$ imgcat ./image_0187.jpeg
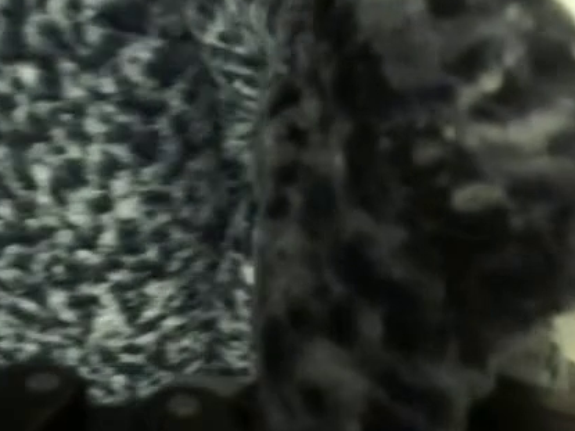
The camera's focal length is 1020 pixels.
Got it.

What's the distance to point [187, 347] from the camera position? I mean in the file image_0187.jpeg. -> Roughly 34.6 cm.
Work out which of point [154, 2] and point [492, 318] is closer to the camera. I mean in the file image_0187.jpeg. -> Point [492, 318].
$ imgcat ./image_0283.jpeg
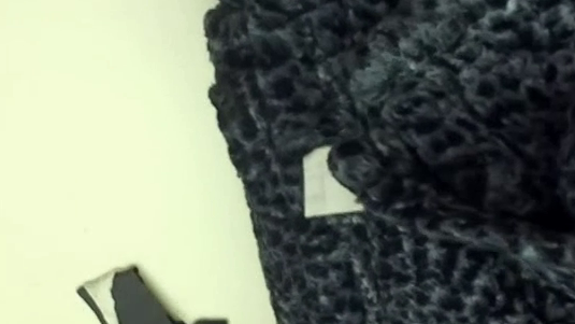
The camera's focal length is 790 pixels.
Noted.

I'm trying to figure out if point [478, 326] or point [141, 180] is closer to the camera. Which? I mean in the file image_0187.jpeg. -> Point [478, 326].
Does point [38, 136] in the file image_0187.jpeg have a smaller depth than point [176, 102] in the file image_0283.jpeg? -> Yes.
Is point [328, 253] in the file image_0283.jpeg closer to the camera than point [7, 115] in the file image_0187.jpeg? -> No.
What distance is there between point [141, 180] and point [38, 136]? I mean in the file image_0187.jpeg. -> Roughly 3.3 cm.
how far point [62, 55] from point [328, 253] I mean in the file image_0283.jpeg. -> Roughly 20.4 cm.
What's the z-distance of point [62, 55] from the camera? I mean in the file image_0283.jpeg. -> Roughly 47.0 cm.
